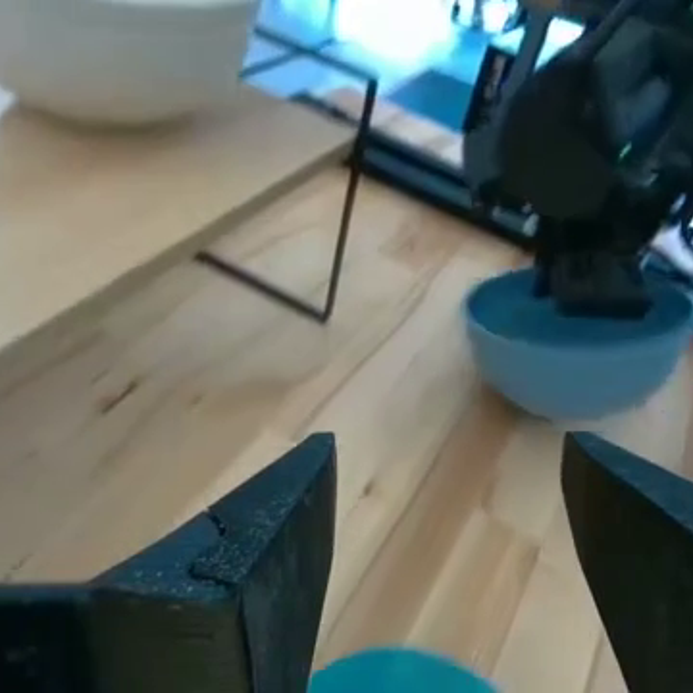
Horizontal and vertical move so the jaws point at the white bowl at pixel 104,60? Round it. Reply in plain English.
To face the white bowl at pixel 104,60 head-on, the hand should translate 0.13 m to the left and 0.08 m up.
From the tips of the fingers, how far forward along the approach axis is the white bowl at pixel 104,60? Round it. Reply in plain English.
Counting only the direction the gripper points, the white bowl at pixel 104,60 is ahead of the jaw tips by 0.18 m.
